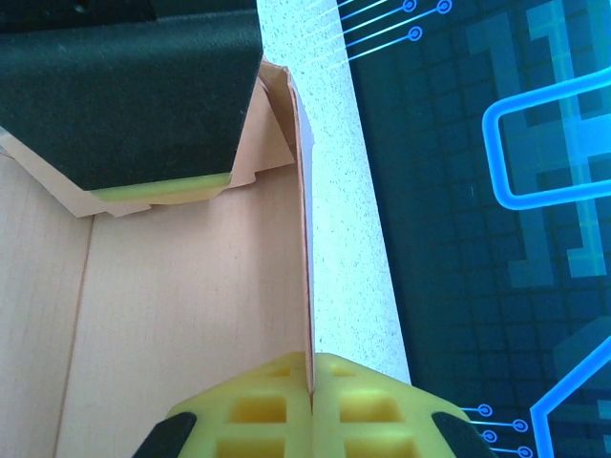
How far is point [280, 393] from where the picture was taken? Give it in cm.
7.1 centimetres, roughly.
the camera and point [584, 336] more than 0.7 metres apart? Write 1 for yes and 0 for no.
0
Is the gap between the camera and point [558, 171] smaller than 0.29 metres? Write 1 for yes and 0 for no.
0
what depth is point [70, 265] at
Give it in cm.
Roughly 15.0 centimetres from the viewpoint.
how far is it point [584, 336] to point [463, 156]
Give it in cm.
It's about 25.6 centimetres.
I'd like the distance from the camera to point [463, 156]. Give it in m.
I'd estimate 0.467 metres.
